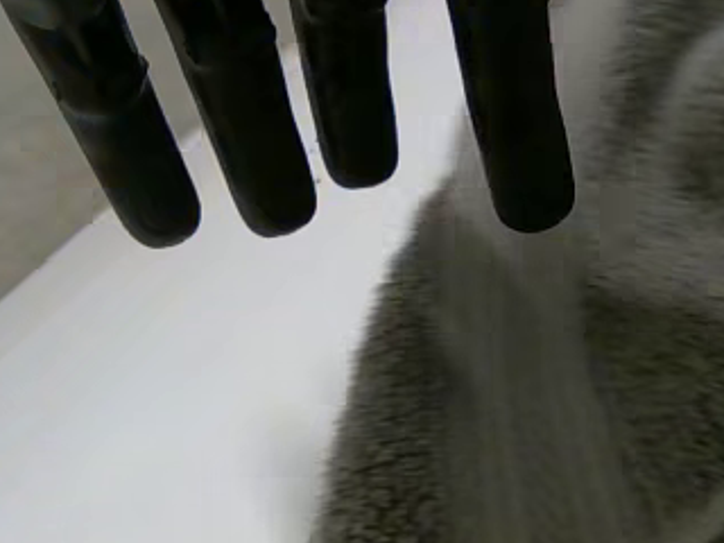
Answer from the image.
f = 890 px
**How far does the camera sit from point x=114, y=240 (centimeters)? Tell me briefly.**
Approximately 57.9 cm.

**How far into the scene is point x=188, y=141, counting from the camera (centimeters)? Tell me briefly.**
Looks like 67.6 cm.

**depth from camera for point x=73, y=173
[centimeters] Tell me briefly.**
Somewhere near 67.2 cm.

**depth from camera for point x=91, y=177
[centimeters] Answer in a sentence.**
The camera is 67.6 cm from point x=91, y=177.

**Between point x=73, y=173 and point x=91, y=177, what's the distance (centimeters)? Tell me briefly.**
1.2 cm

**What depth would a depth sensor at the camera report for point x=37, y=299 (centimeters)? Answer in a sentence.**
I'd estimate 59.2 cm.

